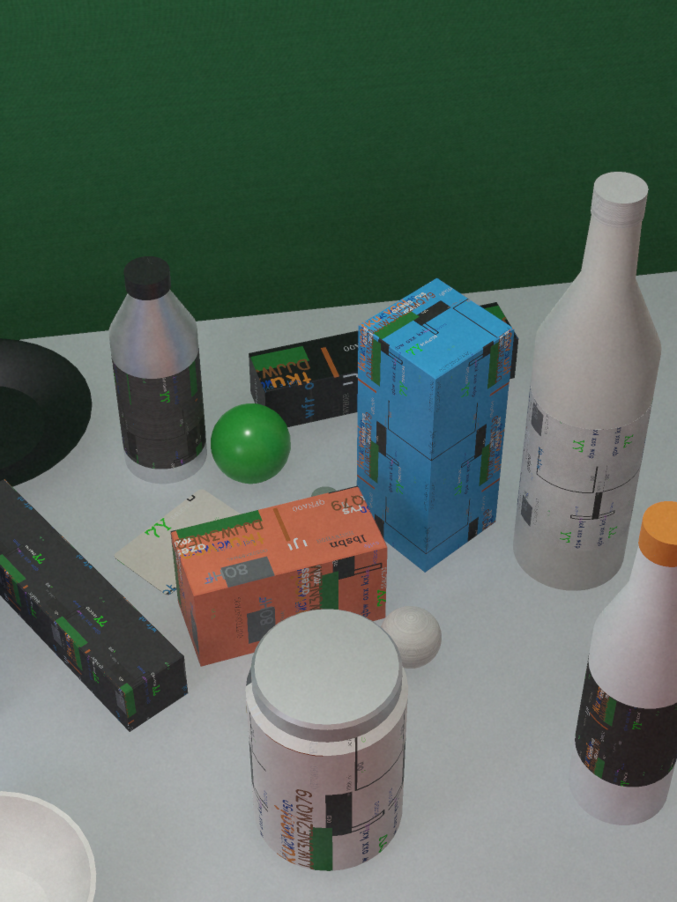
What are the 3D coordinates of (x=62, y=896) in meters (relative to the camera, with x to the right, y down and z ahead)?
(-0.156, 0.251, 0.930)

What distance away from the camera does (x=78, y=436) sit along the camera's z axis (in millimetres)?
1181

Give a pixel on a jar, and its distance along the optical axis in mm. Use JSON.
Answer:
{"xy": [327, 738], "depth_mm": 861}

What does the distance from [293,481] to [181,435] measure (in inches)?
3.49

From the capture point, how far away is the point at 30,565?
1.067 m

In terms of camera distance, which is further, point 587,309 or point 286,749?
point 587,309

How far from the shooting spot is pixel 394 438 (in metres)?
1.058

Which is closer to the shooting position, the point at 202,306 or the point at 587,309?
the point at 587,309

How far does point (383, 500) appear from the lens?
1.108 metres

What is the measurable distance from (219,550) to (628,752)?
0.282 meters

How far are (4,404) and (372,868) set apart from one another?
472mm

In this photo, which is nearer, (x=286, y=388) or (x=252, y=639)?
(x=252, y=639)

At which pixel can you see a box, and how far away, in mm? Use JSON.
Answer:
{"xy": [85, 617], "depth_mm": 1036}

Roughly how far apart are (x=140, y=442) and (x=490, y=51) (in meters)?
0.435

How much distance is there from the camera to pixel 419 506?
1.077 metres

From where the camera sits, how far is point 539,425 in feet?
3.349

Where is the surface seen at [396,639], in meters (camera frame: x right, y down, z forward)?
(0.036, 0.118, 1.032)

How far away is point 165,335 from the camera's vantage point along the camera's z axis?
1088 millimetres

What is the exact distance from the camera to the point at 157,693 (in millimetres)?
1018
